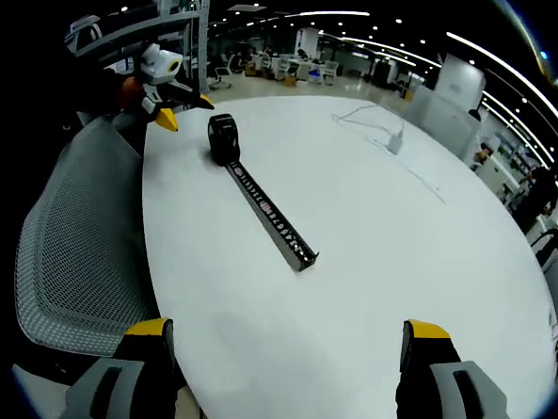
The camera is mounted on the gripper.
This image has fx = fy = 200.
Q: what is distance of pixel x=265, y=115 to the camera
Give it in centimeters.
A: 54.2 centimeters
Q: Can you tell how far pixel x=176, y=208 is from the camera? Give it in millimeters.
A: 271 millimeters
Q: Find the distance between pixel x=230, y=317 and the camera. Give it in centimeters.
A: 17.7 centimeters
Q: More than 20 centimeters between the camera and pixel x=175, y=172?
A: yes
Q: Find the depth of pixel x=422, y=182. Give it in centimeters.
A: 41.0 centimeters
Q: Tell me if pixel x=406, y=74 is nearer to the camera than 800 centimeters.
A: yes
